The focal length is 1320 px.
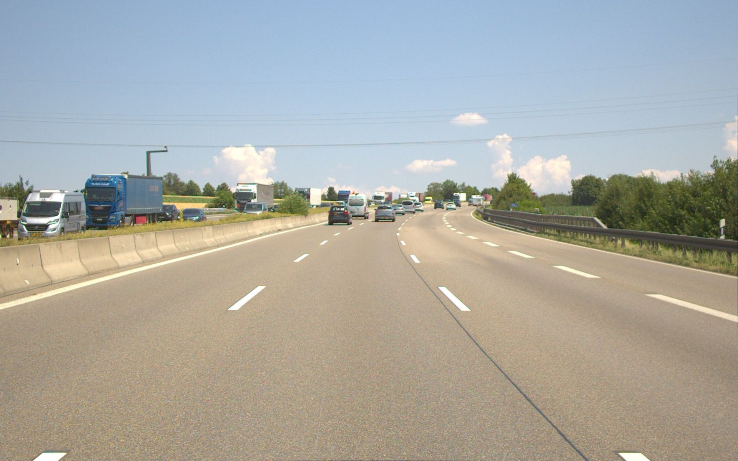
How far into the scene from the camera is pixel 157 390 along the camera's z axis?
1119 centimetres

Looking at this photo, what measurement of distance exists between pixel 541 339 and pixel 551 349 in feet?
3.63

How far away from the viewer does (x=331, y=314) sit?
1921cm

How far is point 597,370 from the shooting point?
42.2ft

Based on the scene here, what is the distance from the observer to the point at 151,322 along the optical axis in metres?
18.0

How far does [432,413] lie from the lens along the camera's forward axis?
10058 millimetres

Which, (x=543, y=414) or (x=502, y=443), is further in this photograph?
(x=543, y=414)

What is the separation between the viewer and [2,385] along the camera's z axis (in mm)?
11526

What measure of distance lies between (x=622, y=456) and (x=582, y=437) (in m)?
0.70

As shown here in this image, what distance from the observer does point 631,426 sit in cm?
957

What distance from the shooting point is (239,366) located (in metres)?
13.0

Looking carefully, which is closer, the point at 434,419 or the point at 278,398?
the point at 434,419

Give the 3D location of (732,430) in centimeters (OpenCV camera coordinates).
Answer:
(264, 147, 951)

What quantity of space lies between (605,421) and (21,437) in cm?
418

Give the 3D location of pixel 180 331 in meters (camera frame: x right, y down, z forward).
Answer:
(-2.33, 1.32, 16.49)

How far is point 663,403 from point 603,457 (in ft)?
8.10

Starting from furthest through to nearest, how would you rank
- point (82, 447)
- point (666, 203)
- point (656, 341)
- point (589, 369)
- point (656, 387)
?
point (666, 203) > point (656, 341) > point (589, 369) > point (656, 387) > point (82, 447)

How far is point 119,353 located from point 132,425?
15.4 ft

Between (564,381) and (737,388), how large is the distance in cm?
153

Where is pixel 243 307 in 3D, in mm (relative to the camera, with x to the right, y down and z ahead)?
(-1914, 1260, 20395)

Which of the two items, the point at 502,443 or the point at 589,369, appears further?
the point at 589,369

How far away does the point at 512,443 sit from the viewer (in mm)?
8767

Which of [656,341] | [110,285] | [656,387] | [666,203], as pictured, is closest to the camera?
[656,387]
